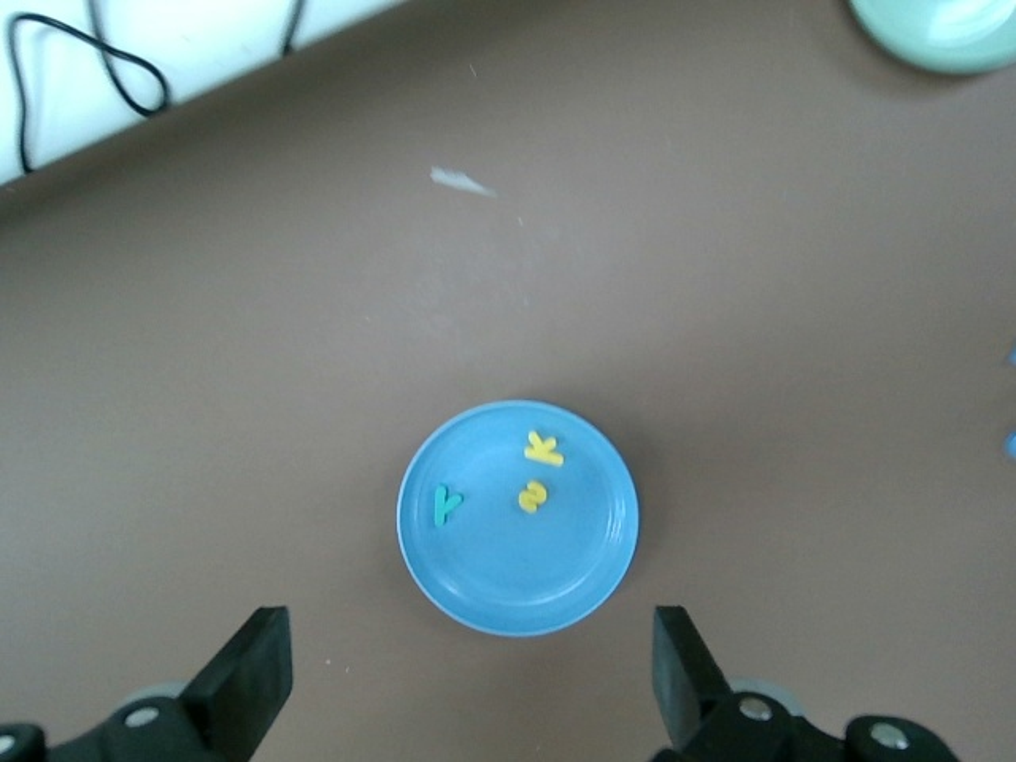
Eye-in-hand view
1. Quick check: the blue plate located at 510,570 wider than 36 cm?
no
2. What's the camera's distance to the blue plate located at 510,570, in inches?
roughly 20.6 in
